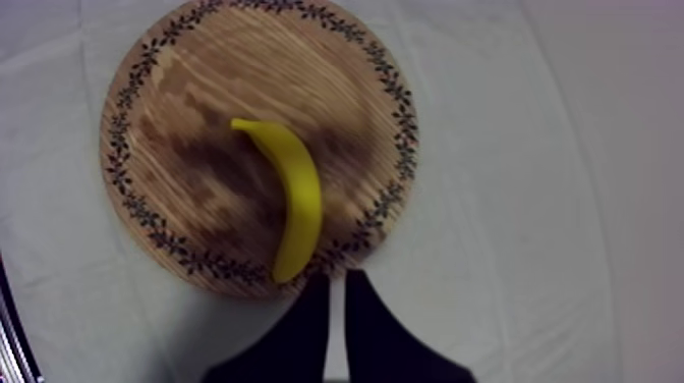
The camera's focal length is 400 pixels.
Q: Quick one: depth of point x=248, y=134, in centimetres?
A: 33.3 centimetres.
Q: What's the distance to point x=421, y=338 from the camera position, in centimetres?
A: 37.5 centimetres.
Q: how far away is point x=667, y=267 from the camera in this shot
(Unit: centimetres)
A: 49.5 centimetres.
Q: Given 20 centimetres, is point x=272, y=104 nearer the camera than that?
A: No.
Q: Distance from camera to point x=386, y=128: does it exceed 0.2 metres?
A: Yes.
